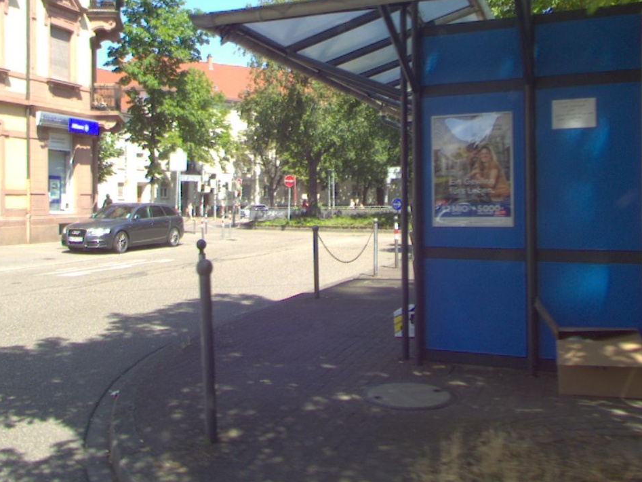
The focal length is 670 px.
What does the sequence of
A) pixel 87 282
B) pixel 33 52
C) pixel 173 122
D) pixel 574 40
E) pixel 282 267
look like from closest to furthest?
1. pixel 574 40
2. pixel 87 282
3. pixel 282 267
4. pixel 33 52
5. pixel 173 122

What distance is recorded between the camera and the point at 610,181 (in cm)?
511

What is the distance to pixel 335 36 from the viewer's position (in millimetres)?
5739

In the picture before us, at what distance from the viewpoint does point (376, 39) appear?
250 inches

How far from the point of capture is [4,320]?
8140mm

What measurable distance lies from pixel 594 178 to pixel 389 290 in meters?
5.60

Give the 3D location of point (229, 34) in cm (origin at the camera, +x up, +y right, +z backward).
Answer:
(147, -68, -481)

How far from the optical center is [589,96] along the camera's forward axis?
16.8 feet

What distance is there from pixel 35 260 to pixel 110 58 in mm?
14898

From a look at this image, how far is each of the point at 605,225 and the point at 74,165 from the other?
21.9m

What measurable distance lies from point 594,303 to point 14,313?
692 cm

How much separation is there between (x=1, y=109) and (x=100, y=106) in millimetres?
4506

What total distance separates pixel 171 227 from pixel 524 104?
17544mm

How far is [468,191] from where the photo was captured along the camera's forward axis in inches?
214

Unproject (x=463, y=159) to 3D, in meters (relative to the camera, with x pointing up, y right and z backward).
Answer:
(0.63, 1.13, -5.43)

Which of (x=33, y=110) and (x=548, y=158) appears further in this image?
(x=33, y=110)

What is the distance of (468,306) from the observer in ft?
18.0

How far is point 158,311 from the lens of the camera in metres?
8.99

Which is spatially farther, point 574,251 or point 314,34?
point 314,34

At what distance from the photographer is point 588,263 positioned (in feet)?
16.9

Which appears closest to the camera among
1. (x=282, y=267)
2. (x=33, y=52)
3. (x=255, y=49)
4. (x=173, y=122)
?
(x=255, y=49)

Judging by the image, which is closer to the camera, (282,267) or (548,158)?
(548,158)

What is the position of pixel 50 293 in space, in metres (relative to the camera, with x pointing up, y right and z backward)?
(-0.81, -4.36, -10.44)
